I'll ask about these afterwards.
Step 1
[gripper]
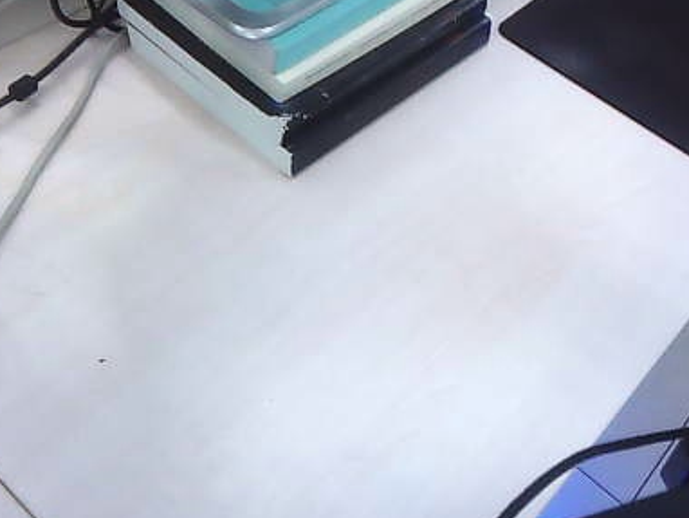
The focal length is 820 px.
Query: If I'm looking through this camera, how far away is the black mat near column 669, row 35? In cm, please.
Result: 90.3 cm
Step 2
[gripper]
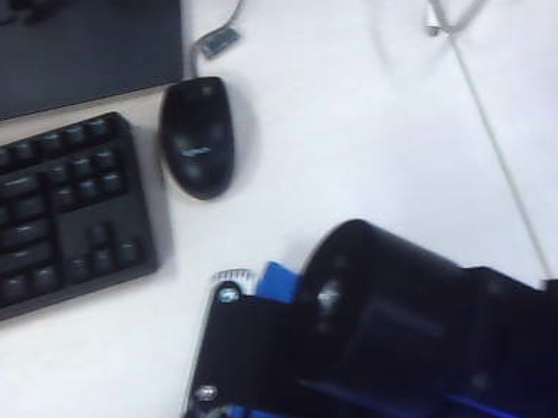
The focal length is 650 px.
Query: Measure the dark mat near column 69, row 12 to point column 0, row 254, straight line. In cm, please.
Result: 24.3 cm
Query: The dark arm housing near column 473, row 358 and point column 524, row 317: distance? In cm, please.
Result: 2.4 cm
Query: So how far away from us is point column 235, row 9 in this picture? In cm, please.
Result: 59.7 cm
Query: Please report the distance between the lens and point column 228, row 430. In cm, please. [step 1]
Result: 56.0 cm
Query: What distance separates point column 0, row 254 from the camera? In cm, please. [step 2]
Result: 51.5 cm
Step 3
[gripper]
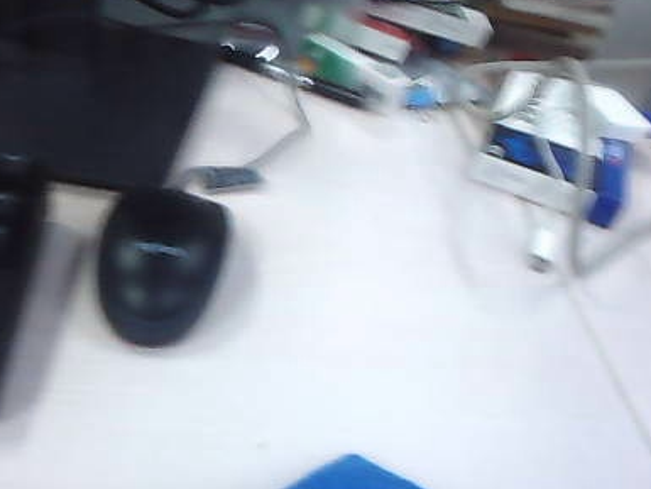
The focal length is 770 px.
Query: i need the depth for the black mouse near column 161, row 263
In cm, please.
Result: 33.4 cm
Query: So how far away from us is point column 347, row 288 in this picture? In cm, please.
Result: 40.3 cm
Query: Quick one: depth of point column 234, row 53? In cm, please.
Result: 60.0 cm
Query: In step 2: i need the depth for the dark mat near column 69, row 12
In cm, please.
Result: 61.1 cm
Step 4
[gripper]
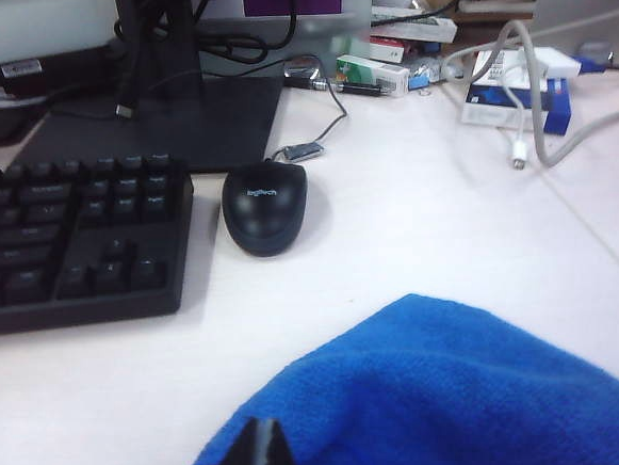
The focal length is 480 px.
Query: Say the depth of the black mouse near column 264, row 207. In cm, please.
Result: 32.4 cm
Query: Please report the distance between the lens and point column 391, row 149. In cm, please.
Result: 45.1 cm
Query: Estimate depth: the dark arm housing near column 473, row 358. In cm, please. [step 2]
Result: 20.9 cm
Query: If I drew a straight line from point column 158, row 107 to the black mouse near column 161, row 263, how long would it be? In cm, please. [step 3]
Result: 19.6 cm
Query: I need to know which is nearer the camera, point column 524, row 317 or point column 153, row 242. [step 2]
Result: Point column 524, row 317
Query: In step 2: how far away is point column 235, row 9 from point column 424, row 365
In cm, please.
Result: 46.0 cm
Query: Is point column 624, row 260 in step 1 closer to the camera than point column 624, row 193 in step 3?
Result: No
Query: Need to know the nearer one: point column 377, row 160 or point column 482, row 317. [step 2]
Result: Point column 482, row 317
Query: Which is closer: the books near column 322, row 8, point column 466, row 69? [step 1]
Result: The books near column 322, row 8
